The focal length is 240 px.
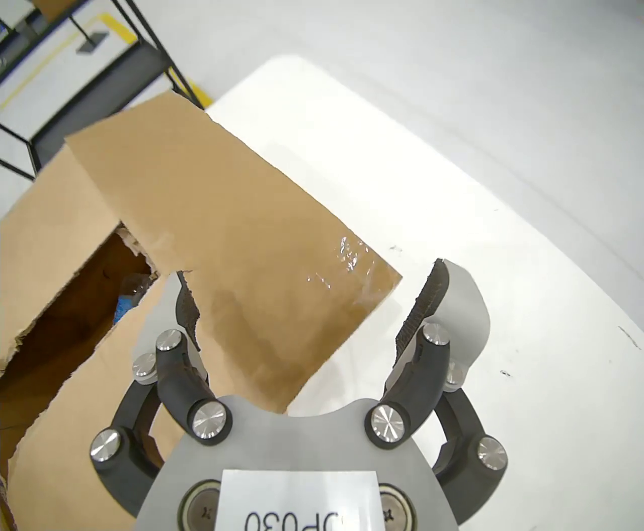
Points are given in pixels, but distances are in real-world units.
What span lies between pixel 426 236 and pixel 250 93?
36.9 centimetres

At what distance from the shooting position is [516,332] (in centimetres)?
24.4

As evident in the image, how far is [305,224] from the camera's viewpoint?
17.4 centimetres

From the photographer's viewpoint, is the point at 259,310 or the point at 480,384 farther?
the point at 480,384

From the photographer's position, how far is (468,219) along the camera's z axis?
28.1cm

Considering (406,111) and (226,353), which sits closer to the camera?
(226,353)

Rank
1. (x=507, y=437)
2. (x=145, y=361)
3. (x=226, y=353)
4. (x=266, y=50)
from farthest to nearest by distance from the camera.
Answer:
(x=266, y=50), (x=507, y=437), (x=226, y=353), (x=145, y=361)

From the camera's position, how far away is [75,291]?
0.949 feet

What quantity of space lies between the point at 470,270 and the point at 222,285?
27.1 cm

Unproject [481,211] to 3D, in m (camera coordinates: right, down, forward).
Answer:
(0.219, -0.063, 0.280)

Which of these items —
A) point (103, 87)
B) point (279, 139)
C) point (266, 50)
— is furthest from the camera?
point (266, 50)

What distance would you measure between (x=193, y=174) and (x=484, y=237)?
31.7cm

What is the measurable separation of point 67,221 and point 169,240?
11.0 centimetres

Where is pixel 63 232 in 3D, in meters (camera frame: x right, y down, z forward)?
(-0.202, -0.027, 0.201)

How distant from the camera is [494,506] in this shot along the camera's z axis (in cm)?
21.4

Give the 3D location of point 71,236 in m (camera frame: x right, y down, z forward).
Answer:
(-0.192, -0.023, 0.199)

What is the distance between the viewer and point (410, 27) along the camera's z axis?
1151 millimetres

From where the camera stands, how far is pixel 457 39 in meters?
1.073

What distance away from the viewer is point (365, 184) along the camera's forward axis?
1.056 ft

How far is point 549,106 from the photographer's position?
2.966 feet

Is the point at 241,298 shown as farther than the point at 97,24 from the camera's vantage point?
No

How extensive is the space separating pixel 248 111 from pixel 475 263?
405mm

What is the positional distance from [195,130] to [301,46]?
1.532 m
